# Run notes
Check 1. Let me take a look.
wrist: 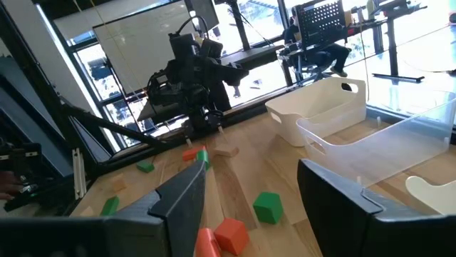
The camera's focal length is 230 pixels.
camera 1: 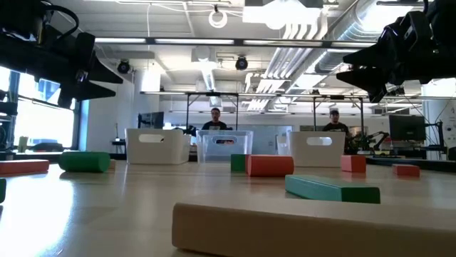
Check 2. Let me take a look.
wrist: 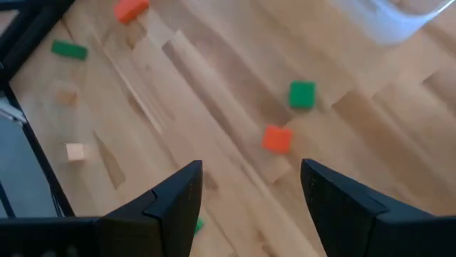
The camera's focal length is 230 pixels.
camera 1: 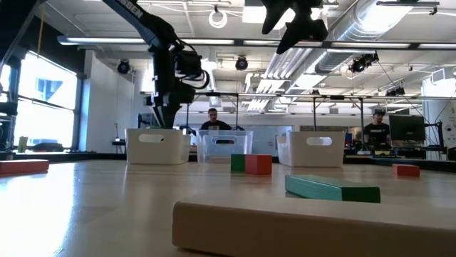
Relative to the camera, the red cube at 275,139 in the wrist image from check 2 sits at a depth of 28.8 centimeters.
